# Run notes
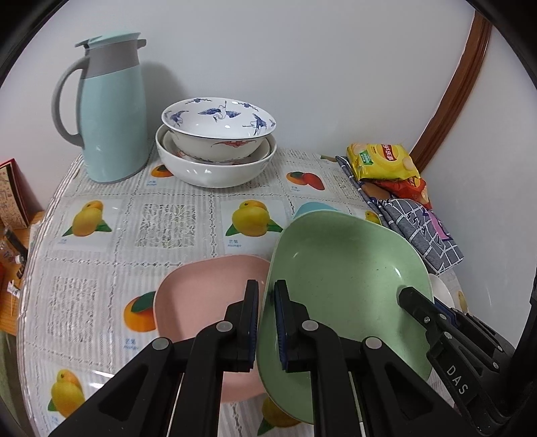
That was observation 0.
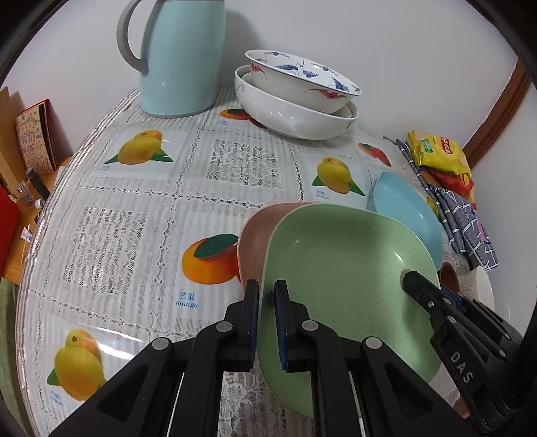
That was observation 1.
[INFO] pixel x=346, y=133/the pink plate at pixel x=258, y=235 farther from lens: Pixel x=346, y=133
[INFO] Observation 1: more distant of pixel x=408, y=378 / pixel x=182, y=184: Pixel x=182, y=184
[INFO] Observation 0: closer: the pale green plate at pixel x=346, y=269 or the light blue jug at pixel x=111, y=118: The pale green plate
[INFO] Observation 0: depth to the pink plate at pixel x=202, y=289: 20.4 centimeters
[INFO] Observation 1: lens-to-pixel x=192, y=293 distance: 14.6 centimeters
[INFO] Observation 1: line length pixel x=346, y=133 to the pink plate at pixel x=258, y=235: 31.8 centimeters
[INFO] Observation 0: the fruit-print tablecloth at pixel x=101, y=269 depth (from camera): 18.5 centimeters
